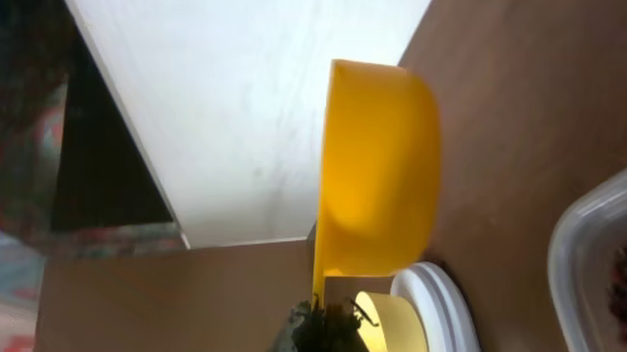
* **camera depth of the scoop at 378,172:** 3.7in
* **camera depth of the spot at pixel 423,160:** 3.8in
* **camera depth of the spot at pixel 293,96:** 23.0in
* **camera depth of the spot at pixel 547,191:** 11.2in
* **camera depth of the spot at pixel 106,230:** 48.1in
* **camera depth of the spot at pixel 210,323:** 45.1in
